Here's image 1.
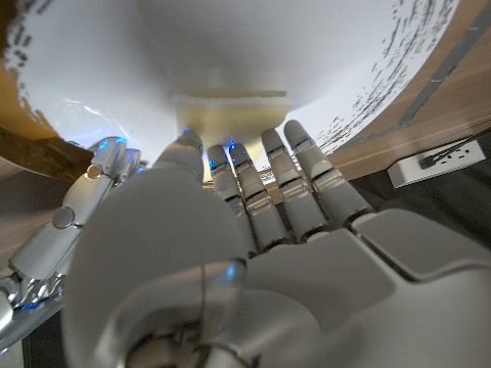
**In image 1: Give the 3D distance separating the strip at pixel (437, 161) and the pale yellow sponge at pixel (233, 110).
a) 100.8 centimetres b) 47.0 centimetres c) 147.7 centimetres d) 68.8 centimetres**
b

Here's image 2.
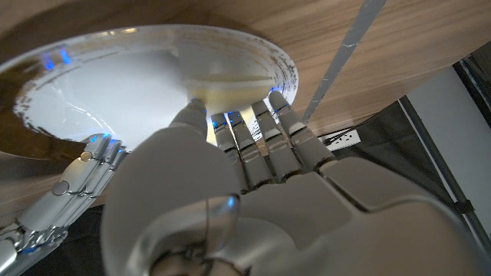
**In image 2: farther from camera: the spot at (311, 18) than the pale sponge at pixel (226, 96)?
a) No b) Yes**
a

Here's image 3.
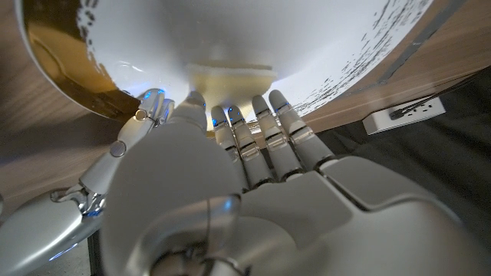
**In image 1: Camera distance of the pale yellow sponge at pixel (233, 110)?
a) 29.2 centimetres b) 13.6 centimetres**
b

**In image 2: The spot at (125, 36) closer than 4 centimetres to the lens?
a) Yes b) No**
b

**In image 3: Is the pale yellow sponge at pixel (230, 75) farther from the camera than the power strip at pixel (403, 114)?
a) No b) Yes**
a

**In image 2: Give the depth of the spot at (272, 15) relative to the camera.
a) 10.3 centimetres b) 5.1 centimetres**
a

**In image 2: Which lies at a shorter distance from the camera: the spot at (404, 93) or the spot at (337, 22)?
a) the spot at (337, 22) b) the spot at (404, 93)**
a

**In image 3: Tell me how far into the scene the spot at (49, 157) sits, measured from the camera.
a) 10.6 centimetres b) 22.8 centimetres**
b

